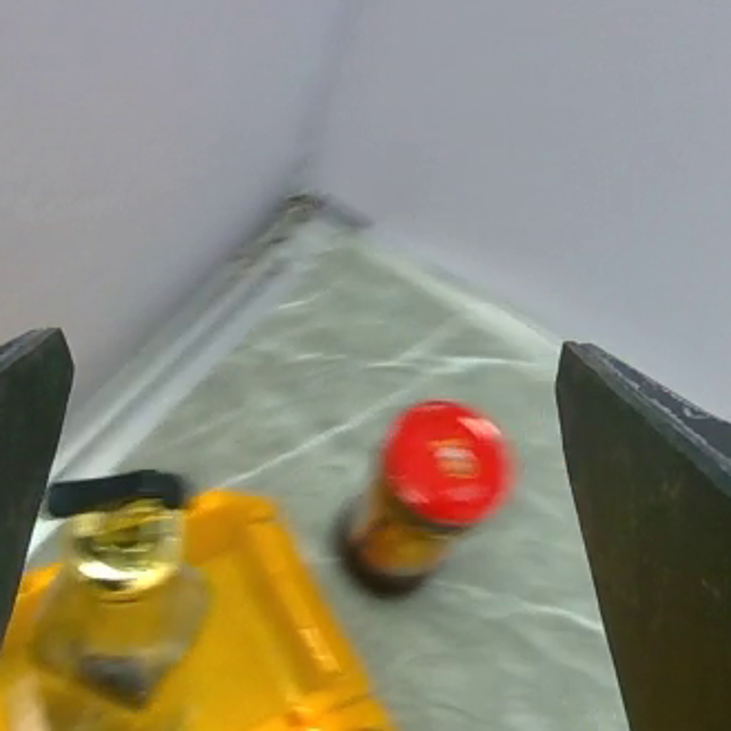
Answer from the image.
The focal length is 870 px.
The red-lidded jar has a depth from the camera of 43.8 cm.
From the image, the width of the red-lidded jar is estimated at 5.4 cm.
